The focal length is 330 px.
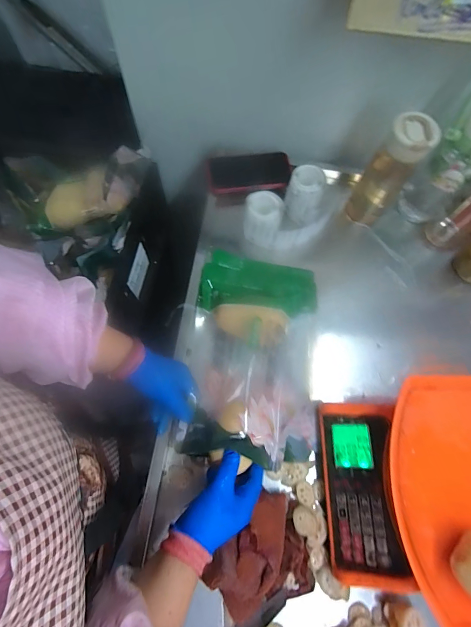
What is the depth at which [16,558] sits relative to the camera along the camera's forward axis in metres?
0.174

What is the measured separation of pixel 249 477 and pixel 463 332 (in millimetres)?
899

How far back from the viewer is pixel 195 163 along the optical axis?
86.1 centimetres

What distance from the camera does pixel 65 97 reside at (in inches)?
40.26

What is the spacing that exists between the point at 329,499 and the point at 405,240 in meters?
0.534

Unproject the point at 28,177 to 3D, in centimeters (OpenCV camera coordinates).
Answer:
(-45.3, -29.9, 72.7)

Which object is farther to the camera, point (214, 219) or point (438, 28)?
point (214, 219)

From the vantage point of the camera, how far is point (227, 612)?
0.462 metres

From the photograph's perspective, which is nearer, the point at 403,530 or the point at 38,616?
the point at 38,616

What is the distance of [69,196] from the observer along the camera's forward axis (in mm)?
634

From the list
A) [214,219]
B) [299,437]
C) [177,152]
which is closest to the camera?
[299,437]

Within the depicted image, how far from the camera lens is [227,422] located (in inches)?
17.64

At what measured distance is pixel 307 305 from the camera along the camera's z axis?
594 millimetres

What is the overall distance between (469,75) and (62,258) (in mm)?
763

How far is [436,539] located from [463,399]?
0.580 feet

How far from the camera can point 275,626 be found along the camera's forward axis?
0.450 m

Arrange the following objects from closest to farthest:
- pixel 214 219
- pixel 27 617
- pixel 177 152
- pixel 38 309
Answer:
pixel 27 617 → pixel 38 309 → pixel 214 219 → pixel 177 152

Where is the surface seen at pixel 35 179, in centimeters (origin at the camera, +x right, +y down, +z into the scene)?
(-44.3, -29.7, 73.7)

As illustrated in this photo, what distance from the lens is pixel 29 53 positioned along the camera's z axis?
97.3cm

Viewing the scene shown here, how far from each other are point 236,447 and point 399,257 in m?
0.554

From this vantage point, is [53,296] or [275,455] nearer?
[53,296]

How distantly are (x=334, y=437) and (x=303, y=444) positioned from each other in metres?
0.048

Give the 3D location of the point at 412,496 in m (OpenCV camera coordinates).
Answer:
(0.219, 0.226, 0.409)
